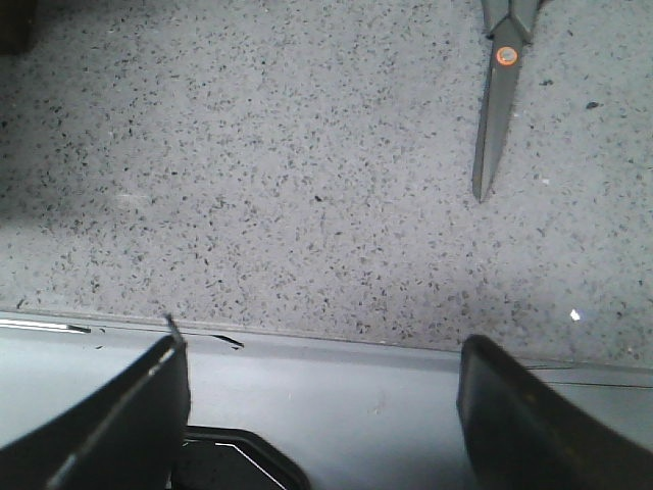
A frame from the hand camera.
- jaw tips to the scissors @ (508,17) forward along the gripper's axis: 19.8 centimetres
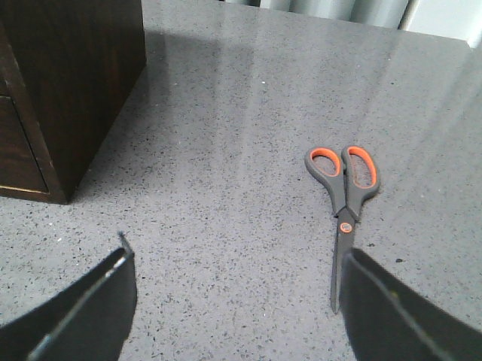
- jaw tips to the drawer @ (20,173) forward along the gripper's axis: 19.0 centimetres
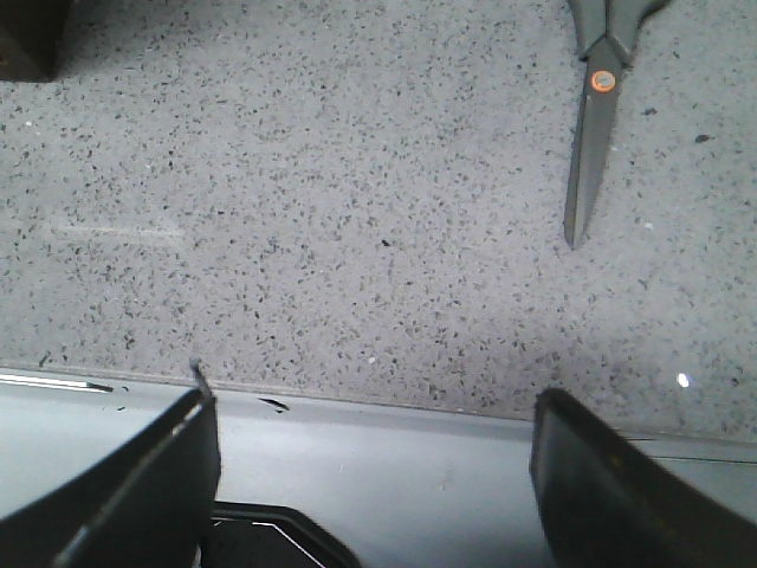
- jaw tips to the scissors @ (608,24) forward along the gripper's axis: 20.2 centimetres
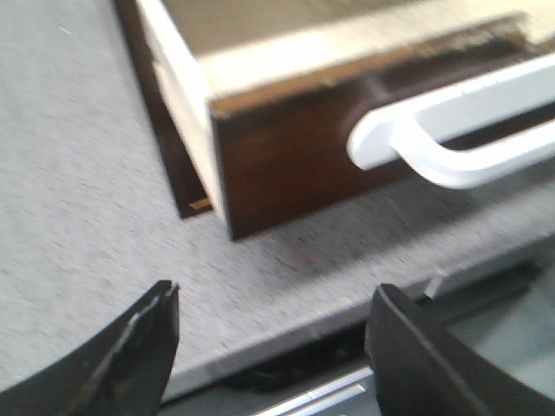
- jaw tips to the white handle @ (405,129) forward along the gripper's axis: 7.3 centimetres
